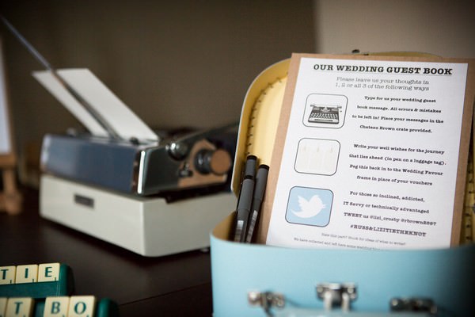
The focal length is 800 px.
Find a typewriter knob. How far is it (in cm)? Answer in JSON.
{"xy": [213, 162], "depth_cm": 117.2}
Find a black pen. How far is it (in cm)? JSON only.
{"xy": [257, 199], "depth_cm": 93.7}
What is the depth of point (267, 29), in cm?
130.2
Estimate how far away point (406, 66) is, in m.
0.93
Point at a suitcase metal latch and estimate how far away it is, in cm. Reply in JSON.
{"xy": [413, 305], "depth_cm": 77.0}
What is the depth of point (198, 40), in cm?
145.8
